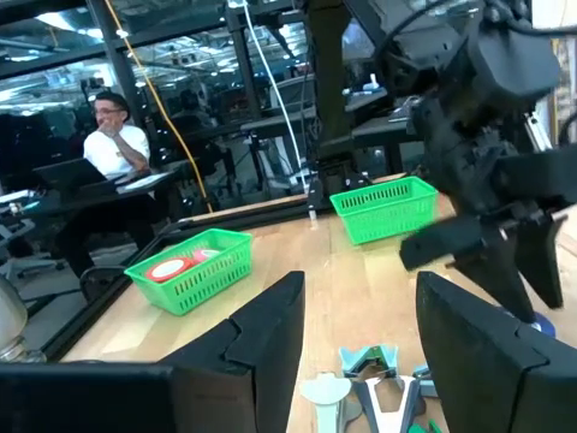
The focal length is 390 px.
1. Which object, the point at (112, 137) or the point at (488, 40), has more distance to the camera?
The point at (112, 137).
2. Straight-line distance, the point at (477, 327) to the point at (112, 137)? Give it in m.
About 2.67 m.
3. Estimate the distance from the camera to the point at (172, 58). Give it in m.
About 3.09 m.
